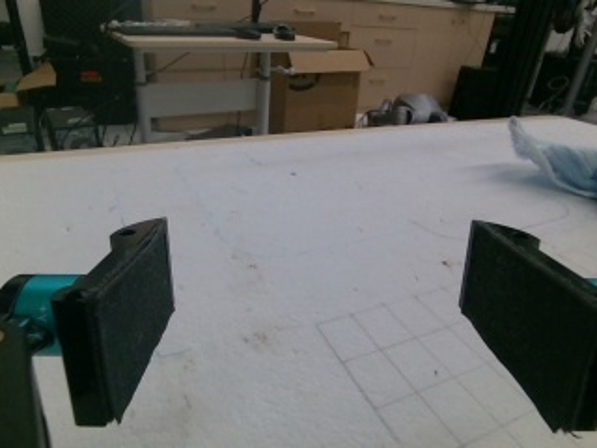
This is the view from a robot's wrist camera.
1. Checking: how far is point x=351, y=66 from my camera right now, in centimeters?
That's 235.2 cm.
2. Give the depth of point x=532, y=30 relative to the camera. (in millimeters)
Maybe 1340 mm.
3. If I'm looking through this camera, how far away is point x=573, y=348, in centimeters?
About 6.7 cm from the camera.
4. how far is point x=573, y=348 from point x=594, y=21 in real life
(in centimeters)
331.6 cm or so.
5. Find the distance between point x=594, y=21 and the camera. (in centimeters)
Somewhere near 256.9 cm.
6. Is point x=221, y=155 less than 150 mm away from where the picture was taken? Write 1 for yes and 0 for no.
0
